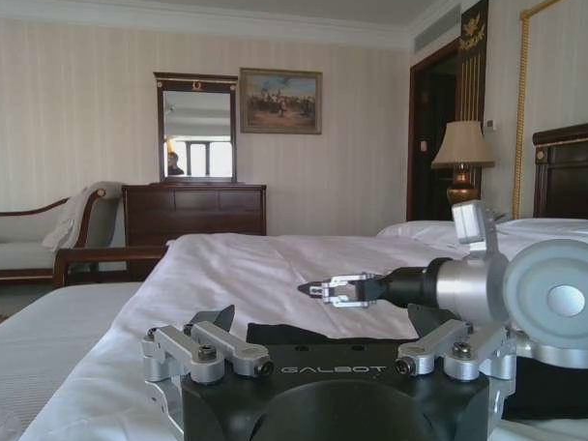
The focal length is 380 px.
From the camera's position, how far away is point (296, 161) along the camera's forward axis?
3848 millimetres

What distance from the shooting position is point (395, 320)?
0.679 meters

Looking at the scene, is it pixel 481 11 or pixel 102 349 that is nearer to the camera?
pixel 102 349

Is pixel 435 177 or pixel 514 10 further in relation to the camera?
pixel 435 177

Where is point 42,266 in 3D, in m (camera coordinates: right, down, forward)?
(-1.868, 0.342, 2.846)

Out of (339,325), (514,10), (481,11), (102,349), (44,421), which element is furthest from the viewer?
(481,11)

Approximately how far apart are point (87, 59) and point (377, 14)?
8.873 ft

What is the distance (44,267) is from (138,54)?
2.014m

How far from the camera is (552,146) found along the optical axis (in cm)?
221.3

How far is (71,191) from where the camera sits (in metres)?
3.463

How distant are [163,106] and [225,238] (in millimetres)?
2365

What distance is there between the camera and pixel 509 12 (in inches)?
102.69

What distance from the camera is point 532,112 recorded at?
2412mm

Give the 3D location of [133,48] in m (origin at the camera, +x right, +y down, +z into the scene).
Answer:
(-1.445, -1.554, 3.475)

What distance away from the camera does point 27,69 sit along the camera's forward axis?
3.325 meters

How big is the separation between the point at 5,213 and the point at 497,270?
12.922 feet

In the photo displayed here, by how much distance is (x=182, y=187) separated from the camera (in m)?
3.190

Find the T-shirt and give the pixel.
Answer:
(285, 333)
